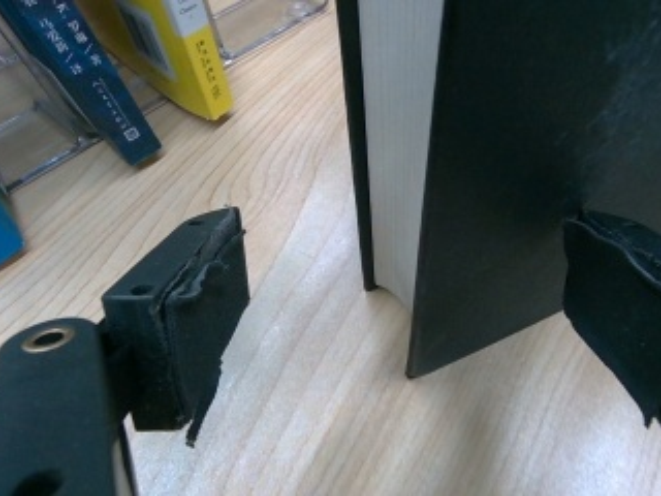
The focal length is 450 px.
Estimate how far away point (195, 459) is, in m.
0.124
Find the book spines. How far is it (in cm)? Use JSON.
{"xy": [93, 77], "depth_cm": 15.8}
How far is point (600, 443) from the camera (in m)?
0.123
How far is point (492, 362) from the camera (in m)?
0.138
